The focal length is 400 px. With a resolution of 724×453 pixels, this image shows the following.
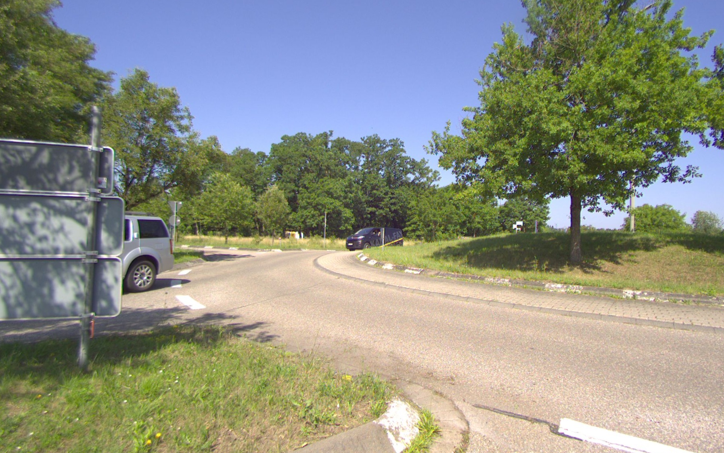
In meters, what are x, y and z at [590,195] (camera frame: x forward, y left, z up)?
(10.56, -6.14, 0.79)

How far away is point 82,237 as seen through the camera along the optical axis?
3.43 meters

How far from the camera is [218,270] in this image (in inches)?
524

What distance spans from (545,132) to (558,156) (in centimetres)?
111

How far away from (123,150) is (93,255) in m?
13.1

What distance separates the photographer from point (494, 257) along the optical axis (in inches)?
539

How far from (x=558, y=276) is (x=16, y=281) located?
983cm

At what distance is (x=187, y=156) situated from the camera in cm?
1607

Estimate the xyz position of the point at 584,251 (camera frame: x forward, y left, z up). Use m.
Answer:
(12.64, -7.14, -0.77)

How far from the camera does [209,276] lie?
11892 mm

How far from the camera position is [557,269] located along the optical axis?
11319mm

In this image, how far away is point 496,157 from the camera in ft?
34.7

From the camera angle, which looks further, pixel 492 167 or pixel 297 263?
pixel 297 263

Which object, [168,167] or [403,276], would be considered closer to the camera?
[403,276]

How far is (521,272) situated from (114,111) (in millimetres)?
15601

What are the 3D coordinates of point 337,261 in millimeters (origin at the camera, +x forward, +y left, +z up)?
(15454, 934, -1295)

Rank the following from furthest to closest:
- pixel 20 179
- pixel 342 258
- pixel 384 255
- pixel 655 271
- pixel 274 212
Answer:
pixel 274 212
pixel 342 258
pixel 384 255
pixel 655 271
pixel 20 179

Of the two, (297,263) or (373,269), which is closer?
(373,269)

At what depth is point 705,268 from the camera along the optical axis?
10.4 meters

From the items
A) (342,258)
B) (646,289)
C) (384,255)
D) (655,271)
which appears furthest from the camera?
(342,258)

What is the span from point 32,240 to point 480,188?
9.30m

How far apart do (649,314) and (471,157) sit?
8415mm

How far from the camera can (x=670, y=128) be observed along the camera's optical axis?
1039cm
